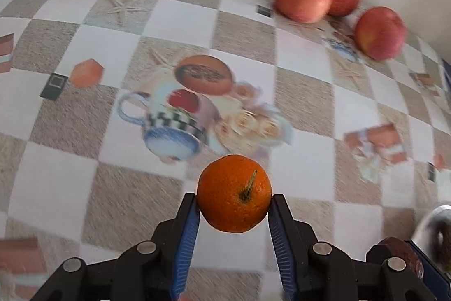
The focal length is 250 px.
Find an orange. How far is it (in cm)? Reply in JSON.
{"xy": [234, 190], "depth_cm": 10.8}
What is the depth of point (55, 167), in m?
0.154
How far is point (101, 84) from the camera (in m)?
0.188
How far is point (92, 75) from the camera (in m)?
0.189
